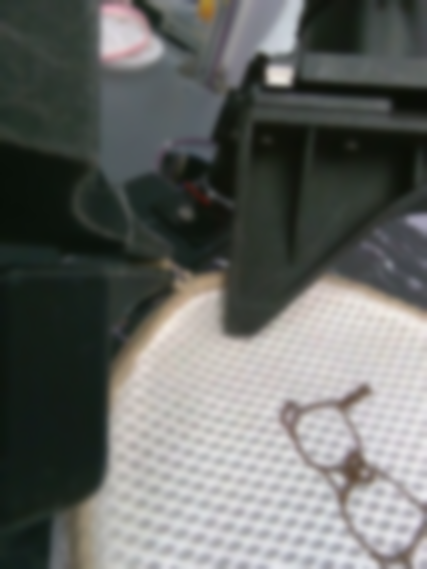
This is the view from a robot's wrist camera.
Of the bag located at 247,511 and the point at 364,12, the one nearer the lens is the bag located at 247,511.
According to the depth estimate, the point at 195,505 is 104 mm from the camera.
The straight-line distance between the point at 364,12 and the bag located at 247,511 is 173 mm.
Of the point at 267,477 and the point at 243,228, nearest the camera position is the point at 267,477.
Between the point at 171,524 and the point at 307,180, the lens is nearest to the point at 171,524.
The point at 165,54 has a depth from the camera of 728 mm.
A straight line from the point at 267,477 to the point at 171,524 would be 29 mm long.
